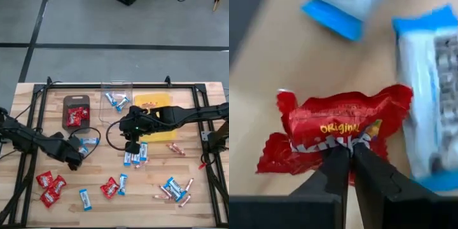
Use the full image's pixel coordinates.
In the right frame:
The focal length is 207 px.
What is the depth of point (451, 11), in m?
0.093
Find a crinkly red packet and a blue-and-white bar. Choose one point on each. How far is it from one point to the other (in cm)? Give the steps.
Crinkly red packet: pixel (336, 124), depth ≈ 9.6 cm
Blue-and-white bar: pixel (434, 101), depth ≈ 9.4 cm
Offset across the image ≈ 4.6 cm
Depth offset = 9.6 - 9.4 = 0.2 cm
Total distance = √(offset across the image² + depth offset²) = √(4.6² + 0.2²) = 4.6 cm
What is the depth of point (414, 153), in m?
0.100
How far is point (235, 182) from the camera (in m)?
0.145
